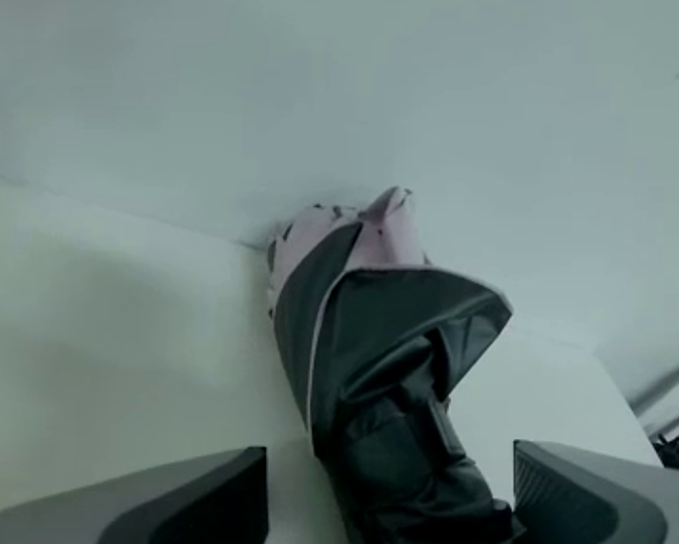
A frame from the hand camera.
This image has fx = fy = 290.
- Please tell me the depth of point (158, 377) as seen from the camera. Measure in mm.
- 102 mm.
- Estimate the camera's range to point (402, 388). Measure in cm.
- Close to 8.8 cm.
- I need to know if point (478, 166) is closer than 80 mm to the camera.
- nope
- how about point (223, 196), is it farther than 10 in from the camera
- nope
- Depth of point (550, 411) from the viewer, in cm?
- It's about 16.5 cm away.
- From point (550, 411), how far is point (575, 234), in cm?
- roughly 15.4 cm
